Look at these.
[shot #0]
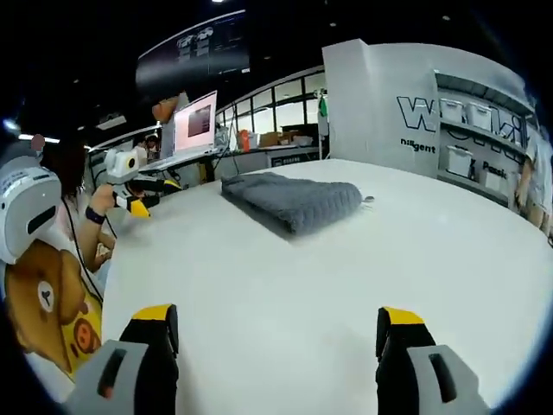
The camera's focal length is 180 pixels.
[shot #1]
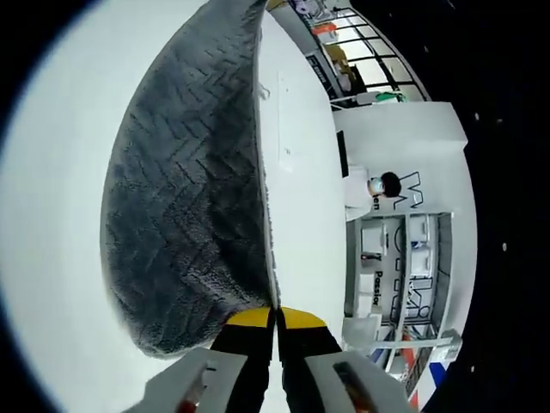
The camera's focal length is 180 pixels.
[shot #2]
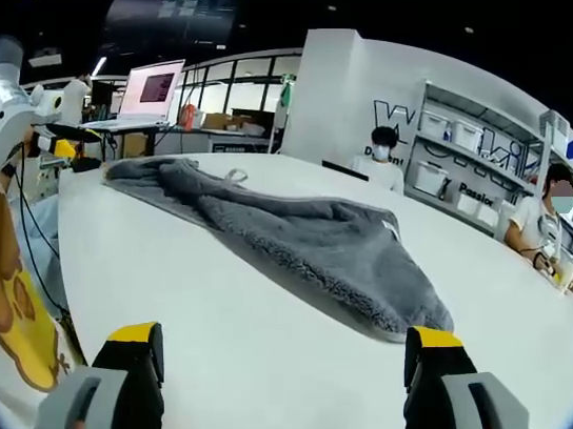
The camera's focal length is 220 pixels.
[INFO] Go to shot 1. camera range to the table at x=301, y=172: 422 millimeters
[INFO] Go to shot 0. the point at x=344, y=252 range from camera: 236 millimeters
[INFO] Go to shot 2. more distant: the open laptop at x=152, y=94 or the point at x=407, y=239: the open laptop at x=152, y=94
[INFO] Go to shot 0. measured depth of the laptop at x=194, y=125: 646 millimeters
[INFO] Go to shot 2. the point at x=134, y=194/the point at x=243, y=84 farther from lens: the point at x=243, y=84
